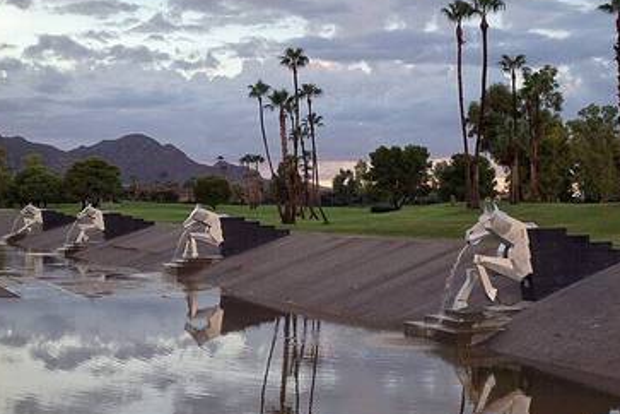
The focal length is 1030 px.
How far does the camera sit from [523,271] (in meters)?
23.6

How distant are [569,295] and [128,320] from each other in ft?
36.7

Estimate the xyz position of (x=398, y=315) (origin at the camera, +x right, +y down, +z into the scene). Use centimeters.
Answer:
(235, 287, 2706)

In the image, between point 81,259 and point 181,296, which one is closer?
point 181,296

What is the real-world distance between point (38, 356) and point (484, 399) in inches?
352

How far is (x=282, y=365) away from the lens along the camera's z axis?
19.5m

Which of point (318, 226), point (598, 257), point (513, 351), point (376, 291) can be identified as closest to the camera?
point (513, 351)

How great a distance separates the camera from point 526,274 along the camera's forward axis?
23.8 metres

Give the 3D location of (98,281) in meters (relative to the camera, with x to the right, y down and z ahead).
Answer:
(-8.14, 2.87, 40.24)

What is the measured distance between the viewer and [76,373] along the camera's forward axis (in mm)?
18081

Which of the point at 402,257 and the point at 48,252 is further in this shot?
the point at 48,252

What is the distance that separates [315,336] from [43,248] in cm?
4680

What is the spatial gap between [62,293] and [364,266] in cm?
1010

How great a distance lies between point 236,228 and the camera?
47450 mm

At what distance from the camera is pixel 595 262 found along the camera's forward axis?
25.2 metres

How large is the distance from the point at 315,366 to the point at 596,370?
5222mm

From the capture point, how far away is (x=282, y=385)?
17231 mm

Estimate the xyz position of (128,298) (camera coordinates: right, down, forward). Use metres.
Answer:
(-5.76, 2.92, 33.24)

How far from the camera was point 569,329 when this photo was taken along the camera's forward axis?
2129cm

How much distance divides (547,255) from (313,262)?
15.0 metres

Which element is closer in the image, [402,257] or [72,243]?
[402,257]

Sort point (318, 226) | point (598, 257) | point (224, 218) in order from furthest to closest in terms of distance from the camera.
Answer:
point (318, 226), point (224, 218), point (598, 257)

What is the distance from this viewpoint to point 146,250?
189ft
